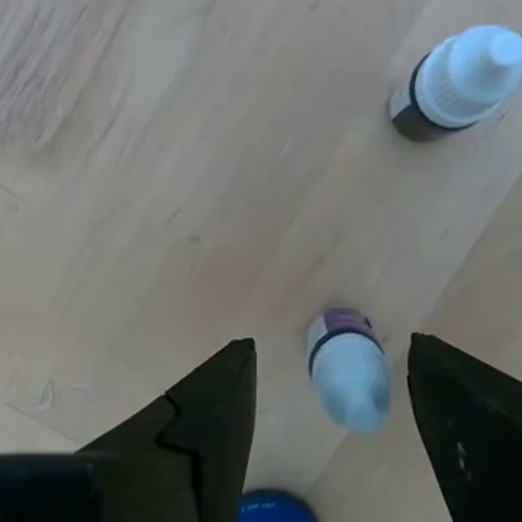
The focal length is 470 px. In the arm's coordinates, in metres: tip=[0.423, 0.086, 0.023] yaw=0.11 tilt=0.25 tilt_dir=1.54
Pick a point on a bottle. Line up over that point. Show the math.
Bottle: at (466, 77)
Spot straight below the gripper: (328, 347)
Gap right in the image ≈ 0.023 m
Gap up in the image ≈ 0.056 m
Image right, in the arm's axes = (cos(yaw), sin(yaw)) = (cos(0.11), sin(0.11)) = (0.994, 0.110)
Image up, in the arm's axes = (-sin(yaw), cos(yaw)) = (-0.110, 0.994)
Move = gap right · image right + gap up · image up = 0.023 · (0.994, 0.110) + 0.056 · (-0.110, 0.994) = (0.017, 0.058) m
Target = tip + move = (0.423, 0.086) + (0.017, 0.058) = (0.440, 0.144) m
Length of the move = √(0.017² + 0.058²) = 0.060 m
Lined up before moving (within 0.02 m)? 0.060 ≥ 0.02, so no
